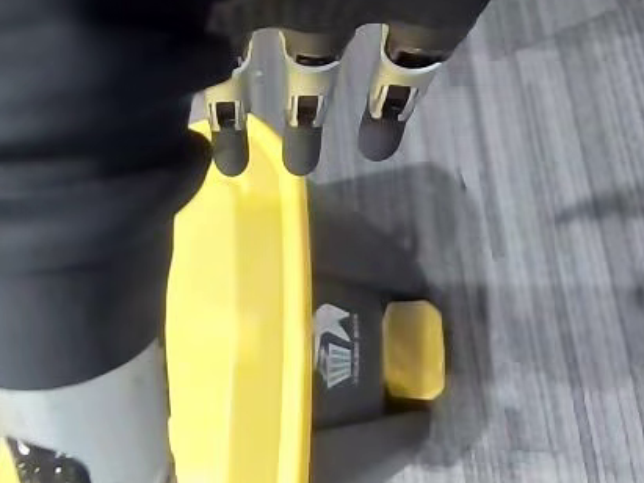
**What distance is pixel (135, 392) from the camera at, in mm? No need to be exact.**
Pixel (135, 392) lies at roughly 58 mm from the camera.

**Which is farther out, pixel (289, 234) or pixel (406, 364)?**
Of the pair pixel (289, 234) and pixel (406, 364), the one farther out is pixel (406, 364).

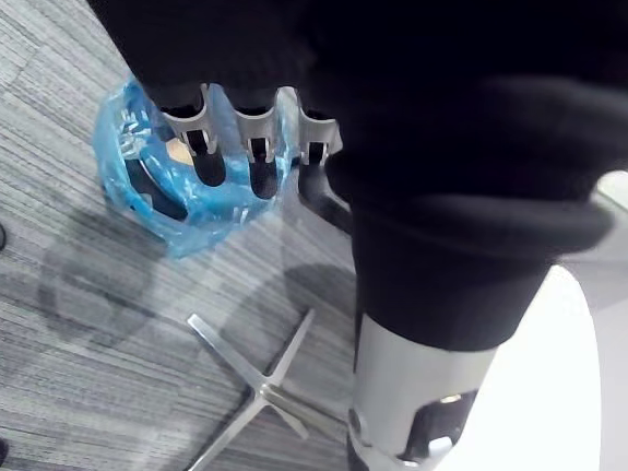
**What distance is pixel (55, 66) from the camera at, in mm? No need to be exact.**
Pixel (55, 66) lies at roughly 524 mm from the camera.

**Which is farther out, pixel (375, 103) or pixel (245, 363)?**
Of the pair pixel (375, 103) and pixel (245, 363), the one farther out is pixel (245, 363).

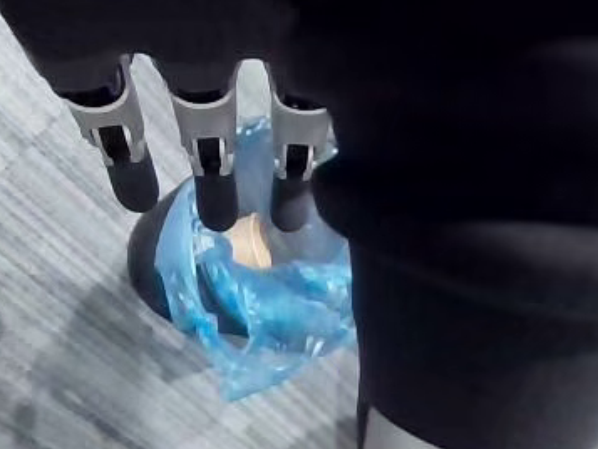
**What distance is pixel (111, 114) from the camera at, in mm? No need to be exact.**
Pixel (111, 114) lies at roughly 142 mm from the camera.

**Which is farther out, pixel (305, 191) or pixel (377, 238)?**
Of the pair pixel (305, 191) and pixel (377, 238), the one farther out is pixel (305, 191).

